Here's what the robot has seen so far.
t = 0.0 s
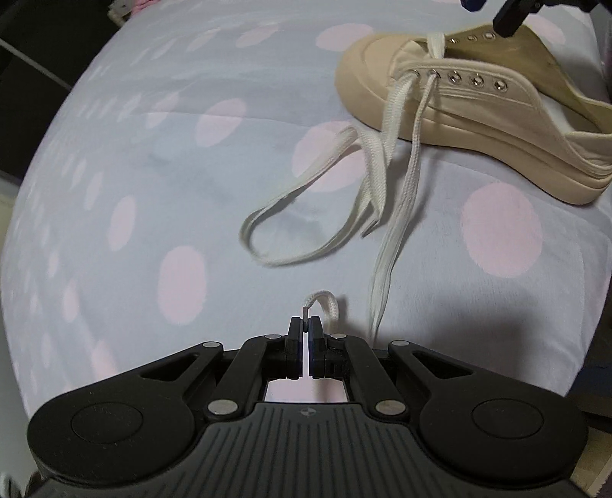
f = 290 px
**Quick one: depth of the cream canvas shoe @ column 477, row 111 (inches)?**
About 5.3 inches.

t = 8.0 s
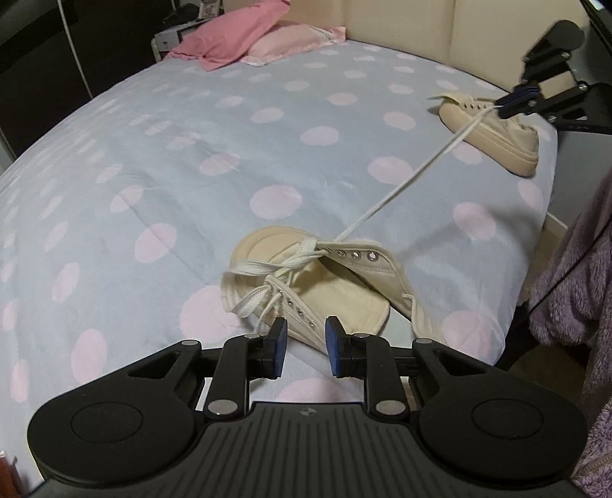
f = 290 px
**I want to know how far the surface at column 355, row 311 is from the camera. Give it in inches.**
About 9.8 inches.

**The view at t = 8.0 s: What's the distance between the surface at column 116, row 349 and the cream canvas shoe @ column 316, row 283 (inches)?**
About 9.9 inches.

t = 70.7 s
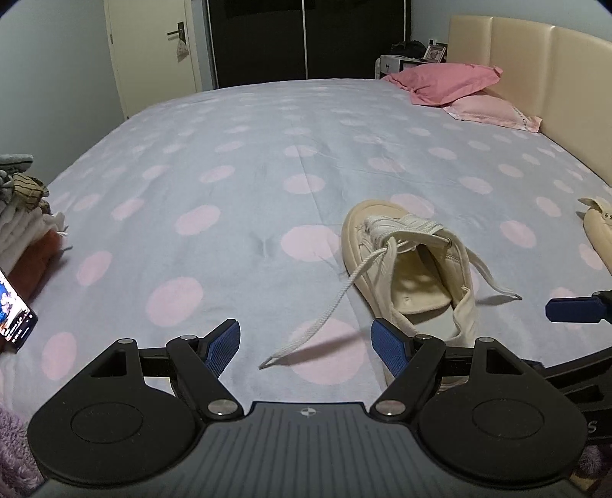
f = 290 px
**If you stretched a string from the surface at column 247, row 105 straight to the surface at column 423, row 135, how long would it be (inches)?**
About 26.4 inches.

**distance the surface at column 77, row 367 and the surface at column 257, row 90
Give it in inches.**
About 54.0 inches.

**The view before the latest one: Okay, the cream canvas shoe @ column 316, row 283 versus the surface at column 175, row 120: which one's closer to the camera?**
The cream canvas shoe @ column 316, row 283.

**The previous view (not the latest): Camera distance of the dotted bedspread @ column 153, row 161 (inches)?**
About 19.4 inches.

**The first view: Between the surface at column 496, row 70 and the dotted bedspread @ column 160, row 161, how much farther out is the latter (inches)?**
About 8.2 inches.

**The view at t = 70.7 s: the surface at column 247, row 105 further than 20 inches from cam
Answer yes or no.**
Yes.

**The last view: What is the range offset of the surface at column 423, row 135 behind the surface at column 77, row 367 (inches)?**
About 17.8 inches.

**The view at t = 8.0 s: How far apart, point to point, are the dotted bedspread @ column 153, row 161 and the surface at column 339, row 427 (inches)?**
About 23.2 inches.

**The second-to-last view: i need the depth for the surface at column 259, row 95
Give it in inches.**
About 24.7 inches.

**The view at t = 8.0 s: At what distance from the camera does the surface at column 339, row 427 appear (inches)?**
About 2.2 inches.

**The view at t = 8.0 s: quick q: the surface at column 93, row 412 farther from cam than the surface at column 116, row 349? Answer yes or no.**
No.

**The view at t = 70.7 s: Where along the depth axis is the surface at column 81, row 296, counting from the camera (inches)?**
About 12.5 inches.

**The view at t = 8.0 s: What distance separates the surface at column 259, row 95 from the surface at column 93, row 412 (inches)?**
About 28.8 inches.

